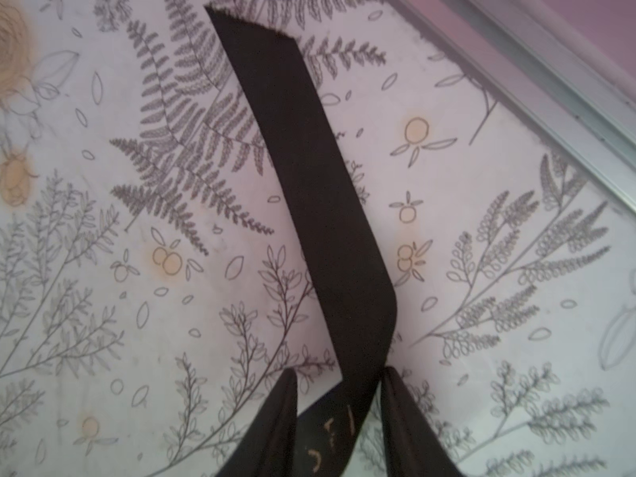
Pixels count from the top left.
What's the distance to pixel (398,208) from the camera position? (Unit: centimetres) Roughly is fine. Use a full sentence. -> The range from the camera to pixel (398,208) is 9 centimetres.
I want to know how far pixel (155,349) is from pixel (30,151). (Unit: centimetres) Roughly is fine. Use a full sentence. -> Taking depth into account, pixel (155,349) and pixel (30,151) are 10 centimetres apart.
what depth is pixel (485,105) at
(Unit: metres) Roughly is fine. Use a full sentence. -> Pixel (485,105) is at a depth of 0.09 metres.
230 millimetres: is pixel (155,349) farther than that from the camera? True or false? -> false
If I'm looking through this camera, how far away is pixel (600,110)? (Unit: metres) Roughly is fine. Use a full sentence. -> The camera is separated from pixel (600,110) by 0.08 metres.
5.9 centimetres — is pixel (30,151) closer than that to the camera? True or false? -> false
